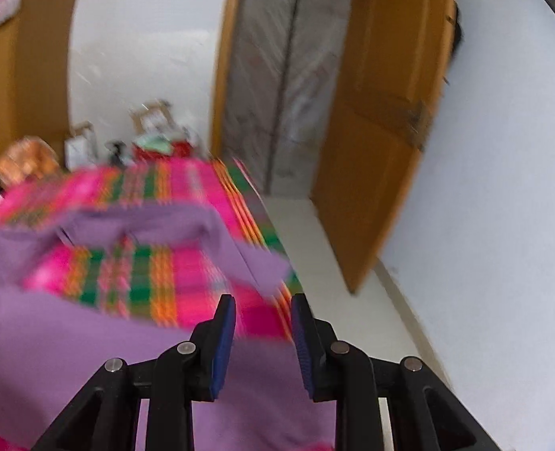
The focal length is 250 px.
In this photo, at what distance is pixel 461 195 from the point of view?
0.820 meters

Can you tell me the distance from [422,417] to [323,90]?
186.3cm

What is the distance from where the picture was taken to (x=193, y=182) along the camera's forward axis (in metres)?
0.516

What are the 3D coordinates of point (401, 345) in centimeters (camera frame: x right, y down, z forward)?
(62.1, 58.2, 98.9)

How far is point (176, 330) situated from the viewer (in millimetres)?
226

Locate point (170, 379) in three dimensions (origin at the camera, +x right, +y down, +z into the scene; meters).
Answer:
(-0.032, 0.046, 0.058)

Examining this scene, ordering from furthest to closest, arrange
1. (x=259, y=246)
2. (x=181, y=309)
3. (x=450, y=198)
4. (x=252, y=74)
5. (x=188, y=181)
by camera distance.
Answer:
1. (x=252, y=74)
2. (x=450, y=198)
3. (x=188, y=181)
4. (x=259, y=246)
5. (x=181, y=309)

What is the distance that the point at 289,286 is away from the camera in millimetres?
314

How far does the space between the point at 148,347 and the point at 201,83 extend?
4.480ft

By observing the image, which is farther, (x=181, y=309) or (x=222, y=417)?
(x=181, y=309)

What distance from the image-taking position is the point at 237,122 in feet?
5.185

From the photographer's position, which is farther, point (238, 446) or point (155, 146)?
point (155, 146)

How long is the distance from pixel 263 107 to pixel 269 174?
1.724 ft

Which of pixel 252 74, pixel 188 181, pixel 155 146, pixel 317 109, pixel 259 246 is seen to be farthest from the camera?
pixel 317 109

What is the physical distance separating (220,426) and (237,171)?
540mm

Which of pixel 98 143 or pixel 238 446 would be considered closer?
pixel 238 446

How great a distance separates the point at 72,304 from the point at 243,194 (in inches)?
14.93

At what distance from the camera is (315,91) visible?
1.560 metres

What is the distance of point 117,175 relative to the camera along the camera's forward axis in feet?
1.626

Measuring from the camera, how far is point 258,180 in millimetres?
1884

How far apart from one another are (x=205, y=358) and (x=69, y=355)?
0.230 m

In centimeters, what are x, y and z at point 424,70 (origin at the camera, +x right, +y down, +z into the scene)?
(56.7, -59.4, 66.8)

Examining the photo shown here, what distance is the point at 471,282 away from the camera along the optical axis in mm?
745
